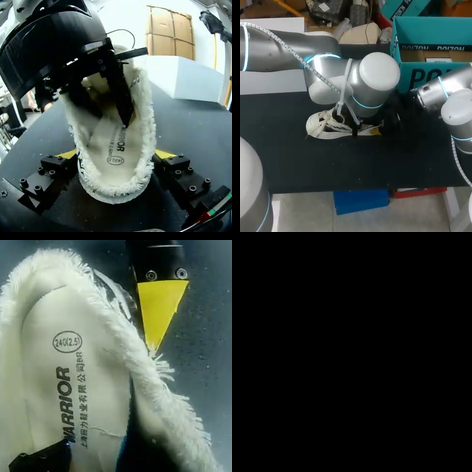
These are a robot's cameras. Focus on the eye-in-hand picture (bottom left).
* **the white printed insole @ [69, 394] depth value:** 8.4 centimetres.
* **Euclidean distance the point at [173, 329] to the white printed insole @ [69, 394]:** 7.0 centimetres.
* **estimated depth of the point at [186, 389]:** 9.2 centimetres.
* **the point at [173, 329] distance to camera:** 9.2 centimetres.
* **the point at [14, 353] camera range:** 7.7 centimetres.
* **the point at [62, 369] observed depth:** 8.5 centimetres.
